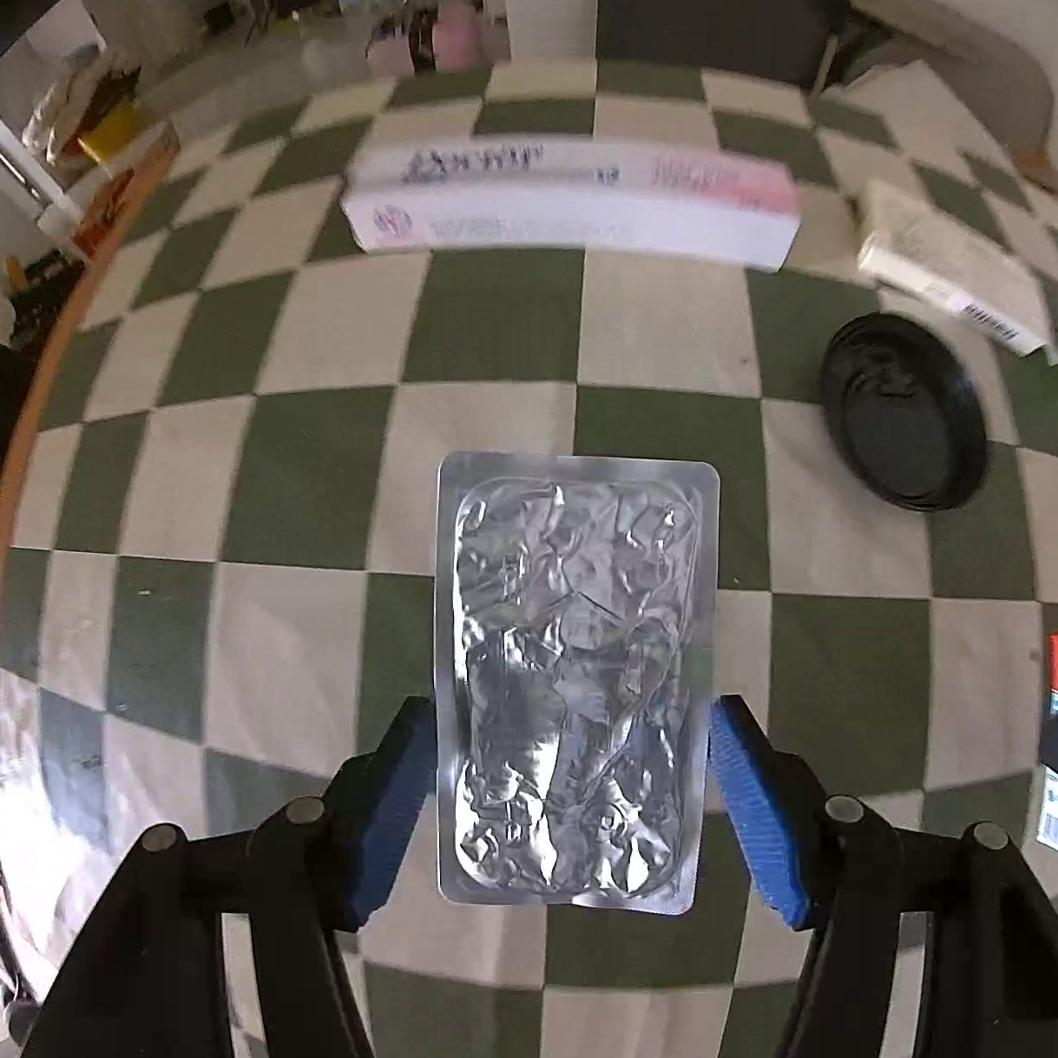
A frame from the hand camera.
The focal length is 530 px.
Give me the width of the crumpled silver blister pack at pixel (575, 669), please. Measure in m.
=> 0.070 m
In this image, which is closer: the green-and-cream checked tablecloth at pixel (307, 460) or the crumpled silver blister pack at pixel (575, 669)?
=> the crumpled silver blister pack
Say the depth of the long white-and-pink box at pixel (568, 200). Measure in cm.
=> 21.7 cm
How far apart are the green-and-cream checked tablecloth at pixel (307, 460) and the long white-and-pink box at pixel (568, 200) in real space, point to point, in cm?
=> 17.7 cm
